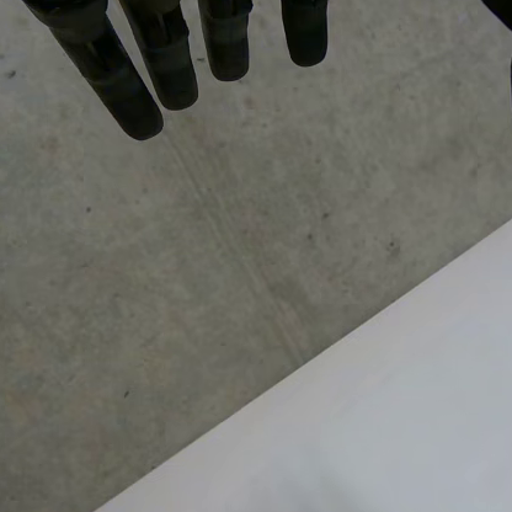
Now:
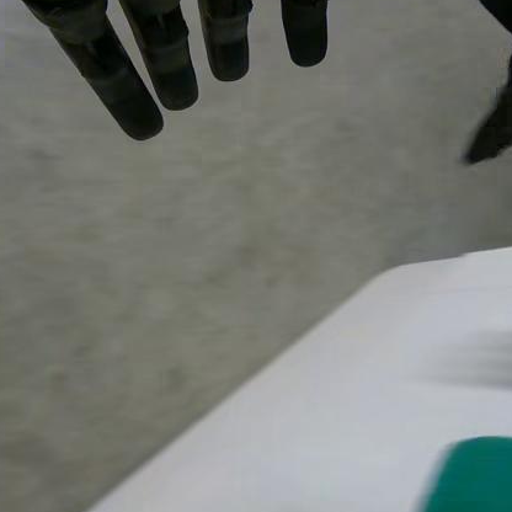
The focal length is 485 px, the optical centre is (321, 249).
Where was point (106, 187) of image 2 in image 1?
[342, 78]
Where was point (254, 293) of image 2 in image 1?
[459, 182]
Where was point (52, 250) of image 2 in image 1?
[303, 130]
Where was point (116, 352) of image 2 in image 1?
[350, 221]
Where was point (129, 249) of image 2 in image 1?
[360, 133]
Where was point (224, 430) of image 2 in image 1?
[444, 291]
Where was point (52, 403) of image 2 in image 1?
[304, 256]
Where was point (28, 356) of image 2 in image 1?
[288, 216]
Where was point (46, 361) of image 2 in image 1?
[300, 222]
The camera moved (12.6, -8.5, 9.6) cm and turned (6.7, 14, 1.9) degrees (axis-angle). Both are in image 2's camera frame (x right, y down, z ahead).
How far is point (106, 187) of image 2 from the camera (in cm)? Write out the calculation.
Match in image 1: (342, 78)
Lens distortion: small
Corrected for the turn = (342, 78) rotated by (-6.7, -14, -1.9) degrees = (219, 138)
Parallax in x = 219 - 106 = 113 px
Pixels from centre = 219 - 321 = -102 px
Depth = (focal length · move right - pixels from centre · move ahead) / parallax = (485 · 12.6 - (-102) · 9.6) / 113 = (6111 - (-979.2)) / 113 = 7090.2 / 113 = 62.7 cm
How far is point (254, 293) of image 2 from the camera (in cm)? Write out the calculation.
Match in image 1: (459, 182)
Lens distortion: small
Corrected for the turn = (459, 182) rotated by (-6.7, -14, -1.9) degrees = (335, 238)
Parallax in x = 335 - 254 = 81 px
Pixels from centre = 335 - 321 = 14 px
Depth = (focal length · move right - pixels from centre · move ahead) / parallax = (485 · 12.6 - 14 · 9.6) / 81 = (6111 - 134.4) / 81 = 5976.6 / 81 = 73.8 cm
